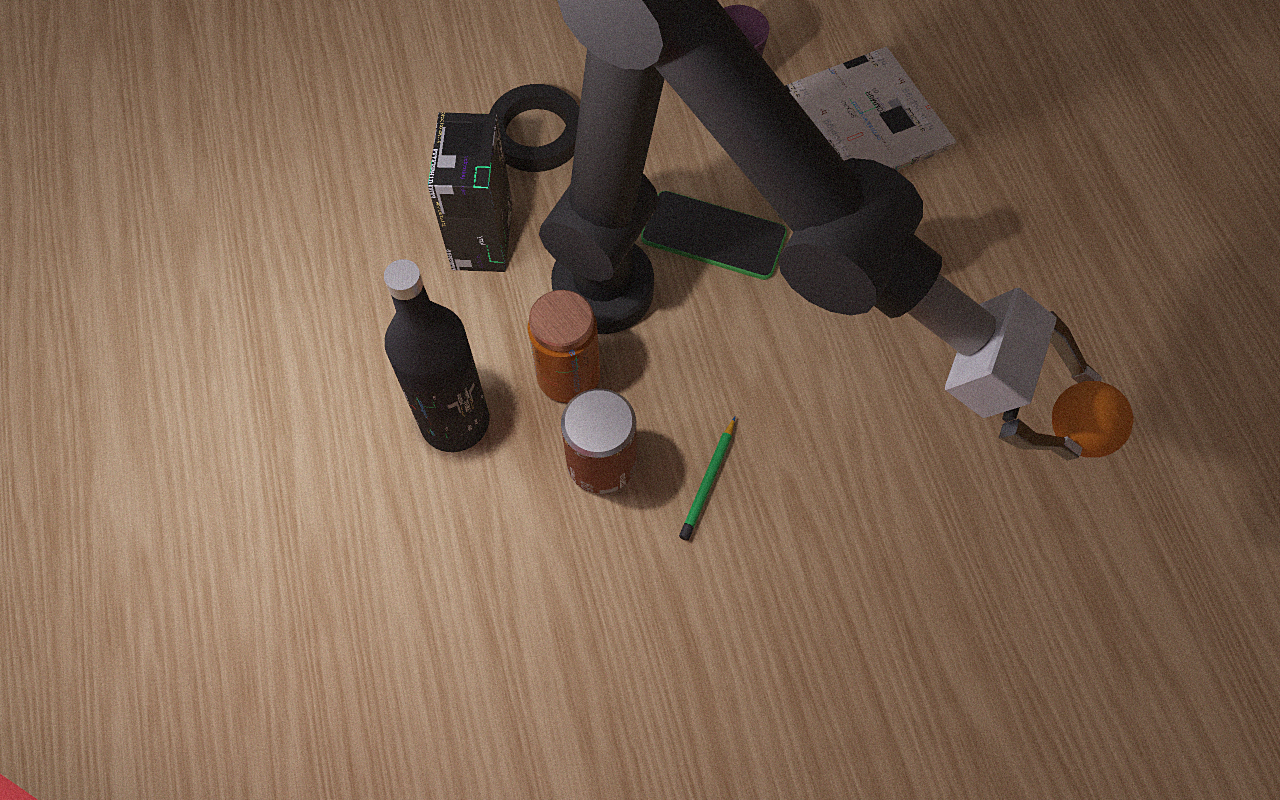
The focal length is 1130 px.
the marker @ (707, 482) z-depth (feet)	3.9
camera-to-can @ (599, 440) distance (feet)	3.6
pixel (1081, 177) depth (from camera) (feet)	4.5
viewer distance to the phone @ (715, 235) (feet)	4.3
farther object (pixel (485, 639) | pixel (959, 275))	pixel (959, 275)
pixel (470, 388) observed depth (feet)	3.6
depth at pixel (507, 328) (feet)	4.2
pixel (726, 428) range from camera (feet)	4.0
